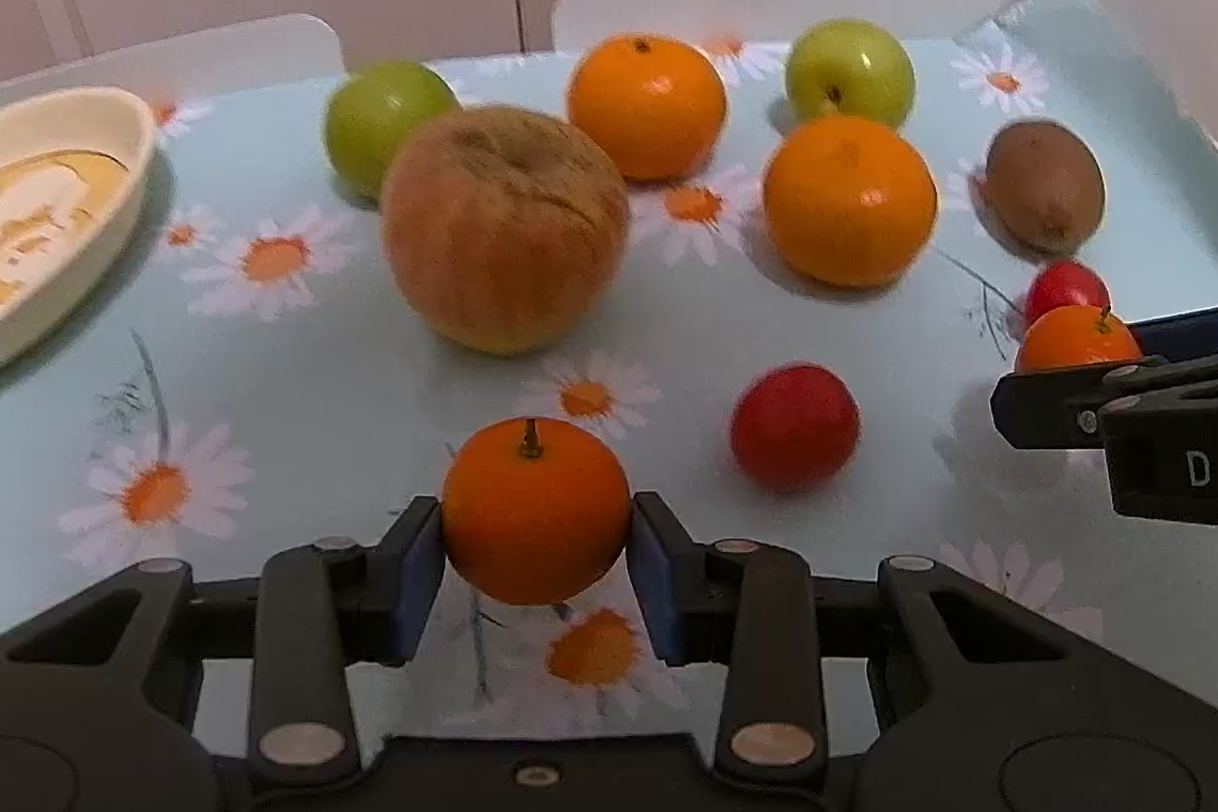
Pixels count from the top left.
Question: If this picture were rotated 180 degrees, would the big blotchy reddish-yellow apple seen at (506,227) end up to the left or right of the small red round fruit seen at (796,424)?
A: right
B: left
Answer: A: right

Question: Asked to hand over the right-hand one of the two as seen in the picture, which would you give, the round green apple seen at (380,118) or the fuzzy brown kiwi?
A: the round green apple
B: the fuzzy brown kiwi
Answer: B: the fuzzy brown kiwi

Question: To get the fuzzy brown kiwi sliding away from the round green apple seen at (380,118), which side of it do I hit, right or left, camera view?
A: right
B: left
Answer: B: left

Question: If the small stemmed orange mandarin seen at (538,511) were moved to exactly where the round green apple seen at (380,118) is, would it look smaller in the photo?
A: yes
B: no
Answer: A: yes

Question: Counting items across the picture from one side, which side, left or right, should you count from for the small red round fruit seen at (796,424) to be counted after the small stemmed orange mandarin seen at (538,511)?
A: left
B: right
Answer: A: left

